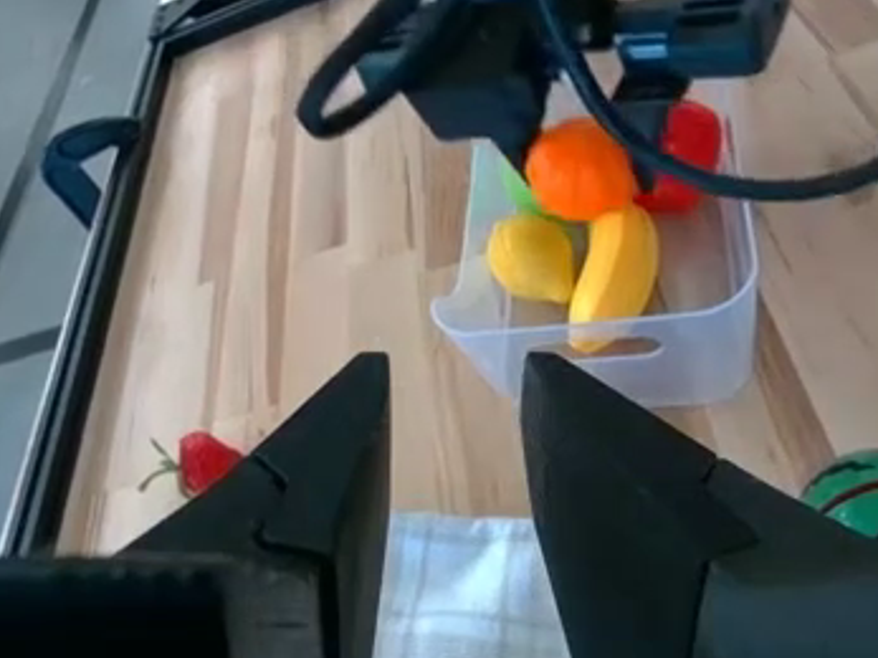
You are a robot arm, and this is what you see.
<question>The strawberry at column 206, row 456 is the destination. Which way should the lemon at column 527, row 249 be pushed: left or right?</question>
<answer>left</answer>
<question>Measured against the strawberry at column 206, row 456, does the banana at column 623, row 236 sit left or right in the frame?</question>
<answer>right</answer>
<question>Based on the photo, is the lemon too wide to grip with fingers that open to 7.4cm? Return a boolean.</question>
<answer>false</answer>
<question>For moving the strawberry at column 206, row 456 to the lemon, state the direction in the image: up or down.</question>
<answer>up</answer>
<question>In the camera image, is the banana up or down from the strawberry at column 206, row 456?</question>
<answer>up</answer>
